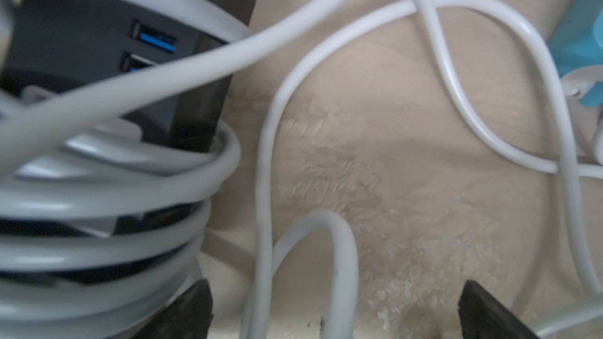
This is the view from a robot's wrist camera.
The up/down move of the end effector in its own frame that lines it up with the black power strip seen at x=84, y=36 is 8 cm up.
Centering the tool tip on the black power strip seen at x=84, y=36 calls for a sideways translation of 7 cm to the left.
